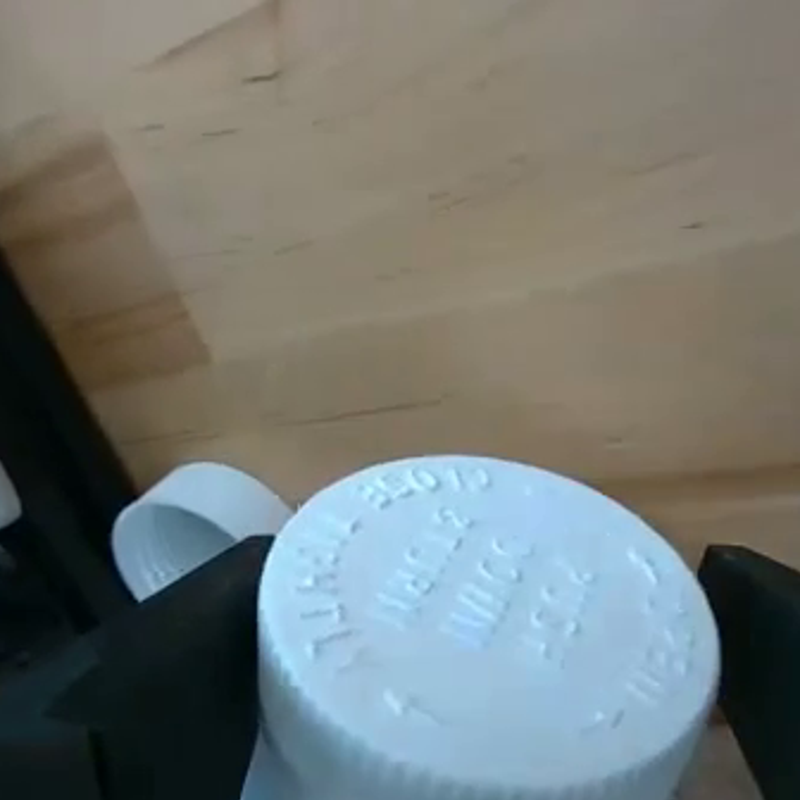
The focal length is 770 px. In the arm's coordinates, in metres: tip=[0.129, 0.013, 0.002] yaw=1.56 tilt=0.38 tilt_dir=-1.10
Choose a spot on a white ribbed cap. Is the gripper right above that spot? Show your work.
White ribbed cap: at (482, 625)
Spot straight below the gripper: (489, 571)
Offset right in the image ≈ 0.005 m
Offset up in the image ≈ 0.011 m (as if seen from straight overhead; perspective puts the point's pixel below the landing spot)
Image right, in the arm's axes = (cos(yaw), sin(yaw)) = (cos(1.56), sin(1.56)) = (0.011, 1.000)
Image up, in the arm's axes = (-sin(yaw), cos(yaw)) = (-1.000, 0.011)
Move = offset right * image right + offset up * image up = 0.005 * (0.011, 1.000) + 0.011 * (-1.000, 0.011) = (-0.011, 0.005) m
Goal = tip + move = (0.129, 0.013) + (-0.011, 0.005) = (0.118, 0.018) m
Length of the move = sqrt((-0.011)^2 + 0.005^2) = 0.012 m
Lined up (within 0.02 m)? 0.012 < 0.02, so yes
